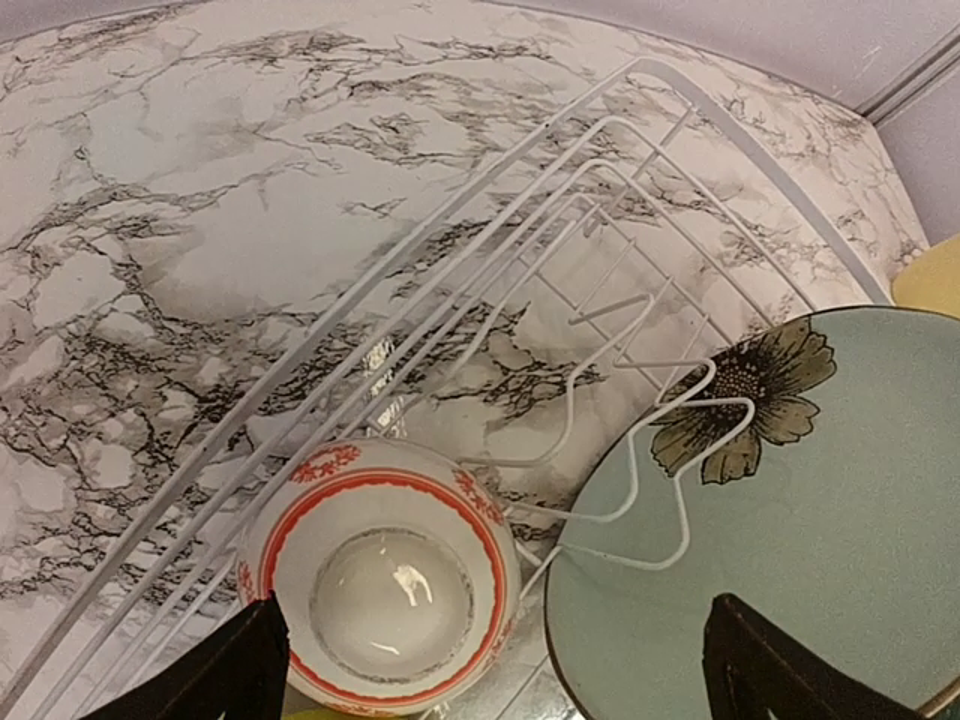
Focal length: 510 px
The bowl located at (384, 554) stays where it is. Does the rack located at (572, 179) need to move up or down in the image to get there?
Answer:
down
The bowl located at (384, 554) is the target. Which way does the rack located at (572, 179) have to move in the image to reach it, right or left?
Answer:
left
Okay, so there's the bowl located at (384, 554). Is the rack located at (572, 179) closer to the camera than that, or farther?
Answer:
farther
